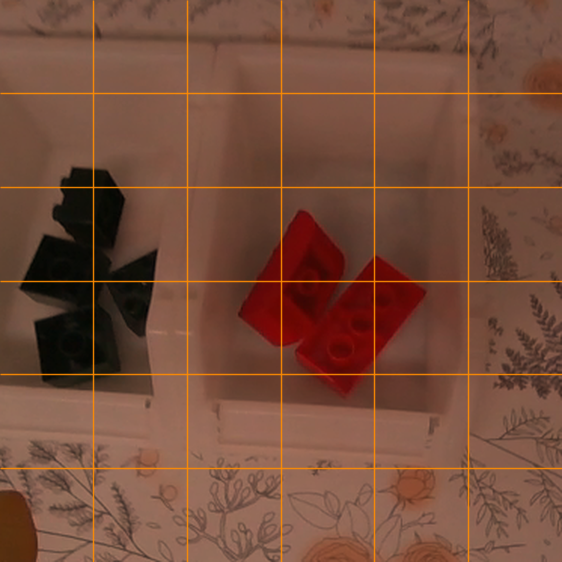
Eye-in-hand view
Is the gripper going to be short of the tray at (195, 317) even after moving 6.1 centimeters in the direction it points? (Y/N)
Y.
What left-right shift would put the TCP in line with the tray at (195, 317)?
4.8 centimeters left.
